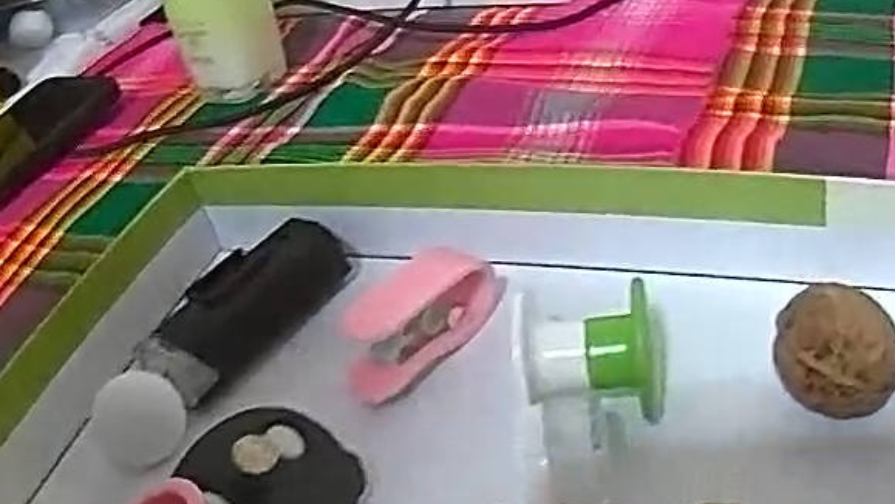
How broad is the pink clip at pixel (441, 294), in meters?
It's about 0.026 m across.
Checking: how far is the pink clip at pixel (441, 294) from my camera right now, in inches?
Around 9.5 in.
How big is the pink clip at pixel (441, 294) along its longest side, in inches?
I make the pink clip at pixel (441, 294) about 1.8 in.
